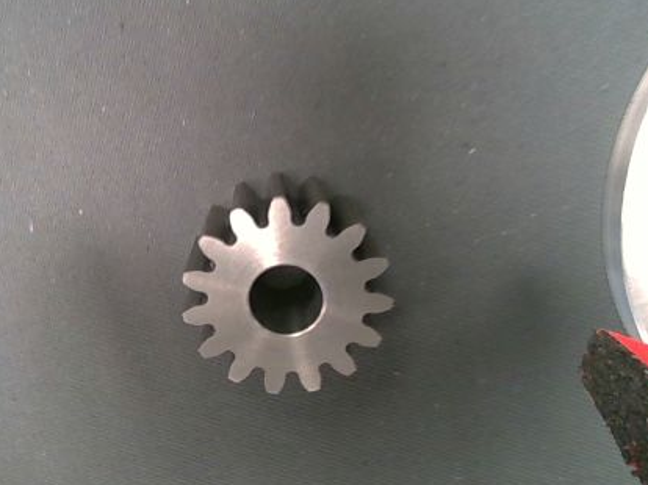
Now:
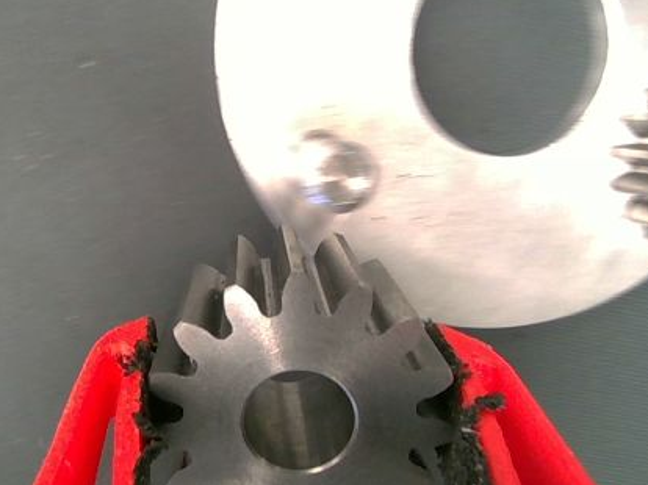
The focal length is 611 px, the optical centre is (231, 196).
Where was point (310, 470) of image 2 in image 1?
moved
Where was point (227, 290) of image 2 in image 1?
moved
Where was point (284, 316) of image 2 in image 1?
moved
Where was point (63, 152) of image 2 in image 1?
[429, 243]
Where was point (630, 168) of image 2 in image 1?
out of view
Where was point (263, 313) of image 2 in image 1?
moved
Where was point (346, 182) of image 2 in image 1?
out of view
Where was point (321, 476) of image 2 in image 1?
moved
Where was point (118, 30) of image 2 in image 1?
[515, 128]
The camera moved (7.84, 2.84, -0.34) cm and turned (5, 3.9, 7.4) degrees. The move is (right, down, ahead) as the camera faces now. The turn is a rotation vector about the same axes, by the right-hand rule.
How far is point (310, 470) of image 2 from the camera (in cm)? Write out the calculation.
Match in image 1: it moved, so can't triangulate
Estimated depth ≈ 8.4 cm
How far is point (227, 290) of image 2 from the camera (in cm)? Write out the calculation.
Match in image 1: it moved, so can't triangulate
Estimated depth ≈ 8.0 cm
